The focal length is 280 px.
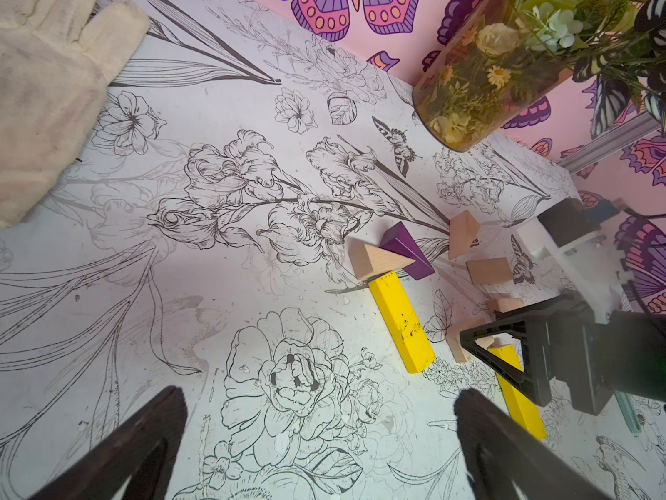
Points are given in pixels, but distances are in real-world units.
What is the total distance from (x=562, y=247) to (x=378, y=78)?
14.12 inches

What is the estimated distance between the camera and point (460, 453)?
0.899 feet

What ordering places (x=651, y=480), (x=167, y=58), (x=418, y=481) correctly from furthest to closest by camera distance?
(x=651, y=480), (x=167, y=58), (x=418, y=481)

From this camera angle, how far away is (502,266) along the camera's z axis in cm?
39.2

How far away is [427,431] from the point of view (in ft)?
0.869

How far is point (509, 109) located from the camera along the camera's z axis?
0.427 meters

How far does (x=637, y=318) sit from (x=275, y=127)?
0.351m

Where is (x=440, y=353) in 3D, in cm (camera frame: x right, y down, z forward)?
(11.5, 10.4, 30.9)

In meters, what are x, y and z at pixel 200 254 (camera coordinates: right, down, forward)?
(-0.107, 0.003, 0.222)

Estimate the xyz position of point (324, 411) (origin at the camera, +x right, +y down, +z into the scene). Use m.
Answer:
(-0.008, 0.120, 0.225)

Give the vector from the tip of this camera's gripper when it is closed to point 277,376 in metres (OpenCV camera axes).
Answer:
(-0.040, 0.043, 0.121)

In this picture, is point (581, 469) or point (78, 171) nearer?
point (78, 171)

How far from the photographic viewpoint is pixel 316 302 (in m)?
0.257

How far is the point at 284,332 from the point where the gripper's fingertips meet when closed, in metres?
0.142

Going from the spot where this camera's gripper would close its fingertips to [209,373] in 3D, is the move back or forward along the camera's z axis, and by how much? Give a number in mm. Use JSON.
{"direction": "forward", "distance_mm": 100}

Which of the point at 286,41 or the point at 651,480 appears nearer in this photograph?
the point at 286,41

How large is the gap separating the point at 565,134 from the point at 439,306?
65.8cm

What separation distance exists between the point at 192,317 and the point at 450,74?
454 millimetres

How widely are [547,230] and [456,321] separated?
13.9 cm

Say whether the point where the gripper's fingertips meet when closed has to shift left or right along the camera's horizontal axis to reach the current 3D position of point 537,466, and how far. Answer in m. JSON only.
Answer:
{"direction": "right", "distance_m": 0.049}

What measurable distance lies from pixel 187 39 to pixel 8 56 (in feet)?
0.494

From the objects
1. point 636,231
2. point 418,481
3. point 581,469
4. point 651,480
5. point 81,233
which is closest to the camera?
point 81,233

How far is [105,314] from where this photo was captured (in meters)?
0.178

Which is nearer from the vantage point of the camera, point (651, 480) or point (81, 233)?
point (81, 233)

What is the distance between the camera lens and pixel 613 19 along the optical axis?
1.239ft

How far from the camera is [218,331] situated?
8.18 inches

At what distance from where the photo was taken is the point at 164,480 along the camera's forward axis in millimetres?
83
